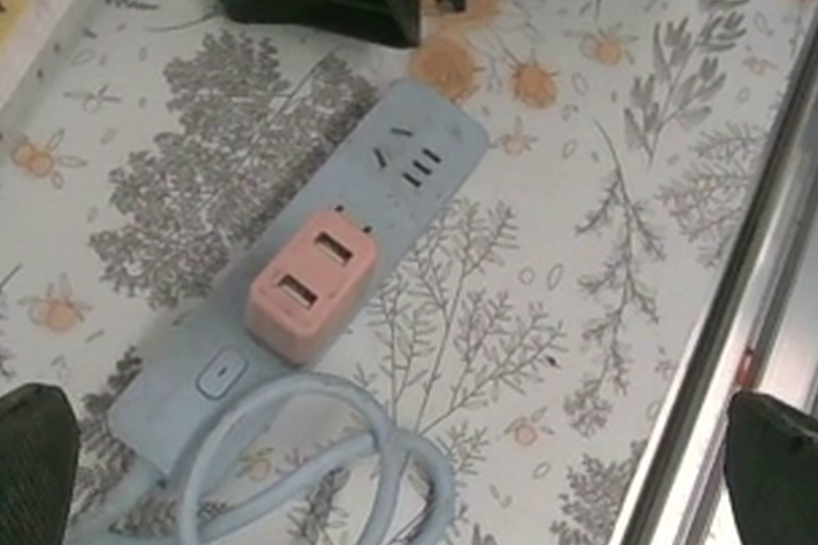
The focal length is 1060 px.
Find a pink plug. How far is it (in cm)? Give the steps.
Location: (311, 284)
Endpoints: (267, 344), (356, 225)
Apparent span = √((356 - 267)² + (344 - 225)²) = 149 px
True span ≈ 4.7 cm
Distance from the camera = focal length × true span / apparent span = 1060 × 4.7 / 149 = 33.4 cm
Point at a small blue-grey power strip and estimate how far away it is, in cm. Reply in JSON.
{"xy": [411, 155], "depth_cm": 39.6}
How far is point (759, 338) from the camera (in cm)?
42.3
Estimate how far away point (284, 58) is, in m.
0.43
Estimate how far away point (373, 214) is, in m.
0.39
